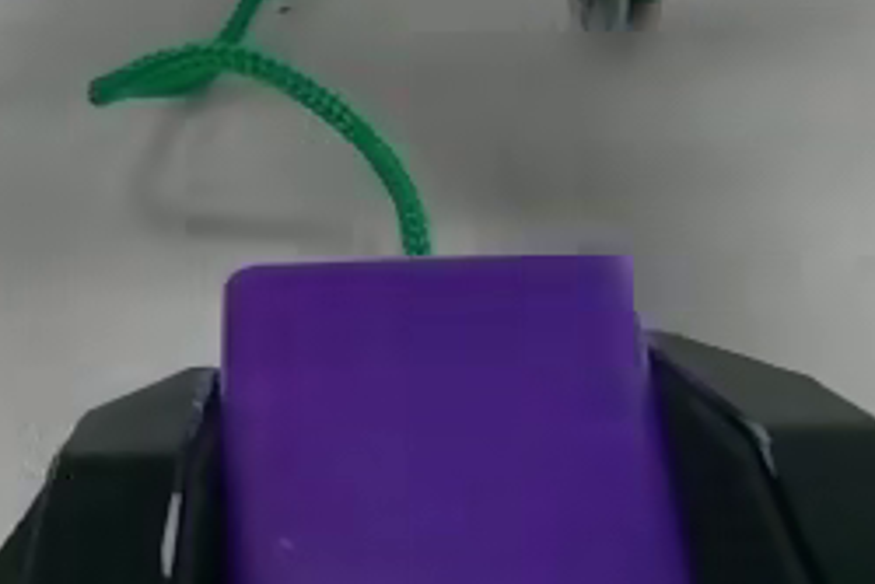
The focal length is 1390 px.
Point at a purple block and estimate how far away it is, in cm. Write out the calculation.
Location: (449, 477)
Opposite edges: (230, 533), (674, 518)
Span in the image = √((674 − 230)² + (533 − 518)²) = 444 px
True span ≈ 2.7 cm
Depth = focal length × true span / span in the image = 1390 × 2.7 / 444 = 8.5 cm
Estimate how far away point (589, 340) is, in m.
0.090
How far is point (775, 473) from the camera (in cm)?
7.4
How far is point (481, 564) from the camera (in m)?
0.080
